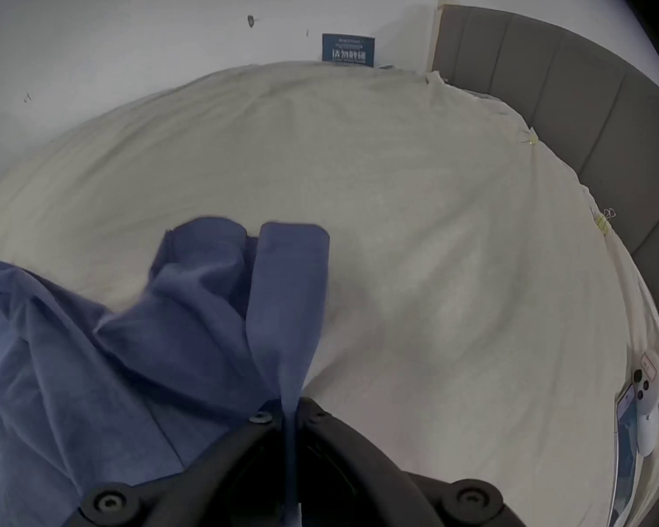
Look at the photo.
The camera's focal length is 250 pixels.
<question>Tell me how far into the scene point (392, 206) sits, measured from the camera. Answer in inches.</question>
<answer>7.4</answer>
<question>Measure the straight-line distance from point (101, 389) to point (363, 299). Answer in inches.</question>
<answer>6.7</answer>
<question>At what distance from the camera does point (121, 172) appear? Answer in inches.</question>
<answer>8.6</answer>
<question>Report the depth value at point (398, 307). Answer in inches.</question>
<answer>5.6</answer>
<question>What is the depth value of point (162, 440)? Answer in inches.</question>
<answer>3.4</answer>
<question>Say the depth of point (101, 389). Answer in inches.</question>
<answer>3.6</answer>
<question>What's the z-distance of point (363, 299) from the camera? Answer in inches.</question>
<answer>5.6</answer>
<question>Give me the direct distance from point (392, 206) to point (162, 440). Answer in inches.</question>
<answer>8.5</answer>
